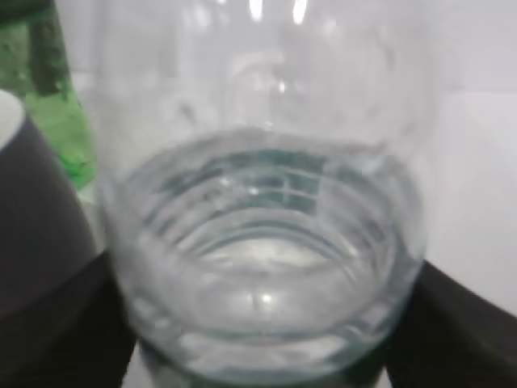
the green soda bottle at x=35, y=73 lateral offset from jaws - Left: 10.1 cm.
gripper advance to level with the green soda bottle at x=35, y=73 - 9.2 cm.
